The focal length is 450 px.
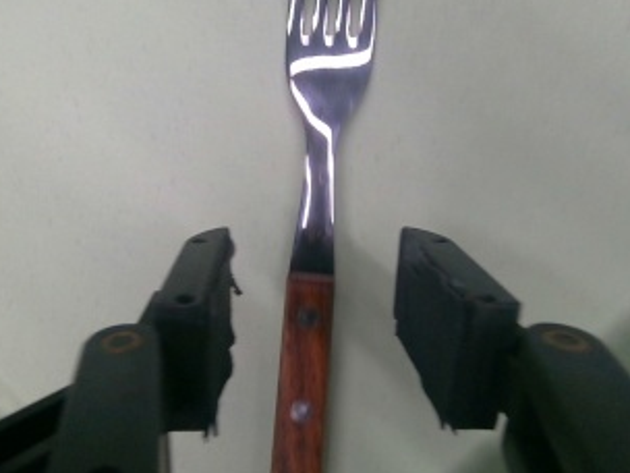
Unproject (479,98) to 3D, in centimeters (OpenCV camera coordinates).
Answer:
(4.5, -3.8, 12.8)

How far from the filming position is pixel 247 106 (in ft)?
0.431

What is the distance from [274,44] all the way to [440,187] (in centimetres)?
6.3

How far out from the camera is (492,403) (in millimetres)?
75

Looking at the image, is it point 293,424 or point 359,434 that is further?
point 359,434

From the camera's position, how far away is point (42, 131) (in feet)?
0.447

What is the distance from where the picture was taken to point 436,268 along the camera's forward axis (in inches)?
3.27

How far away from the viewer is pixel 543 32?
0.126 m

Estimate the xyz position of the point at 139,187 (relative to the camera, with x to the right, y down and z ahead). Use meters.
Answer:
(-0.054, -0.015, 0.135)

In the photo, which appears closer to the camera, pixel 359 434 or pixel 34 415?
pixel 34 415

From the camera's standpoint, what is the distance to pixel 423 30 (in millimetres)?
127

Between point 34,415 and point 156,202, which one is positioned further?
point 156,202

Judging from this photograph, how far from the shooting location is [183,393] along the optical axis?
0.235 feet

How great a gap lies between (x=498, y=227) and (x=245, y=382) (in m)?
0.088

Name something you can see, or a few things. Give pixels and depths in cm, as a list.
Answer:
- fork (309, 330): 11.3 cm

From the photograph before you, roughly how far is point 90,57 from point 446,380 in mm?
134

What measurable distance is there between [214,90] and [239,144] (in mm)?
18

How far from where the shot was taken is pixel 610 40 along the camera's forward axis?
125 mm
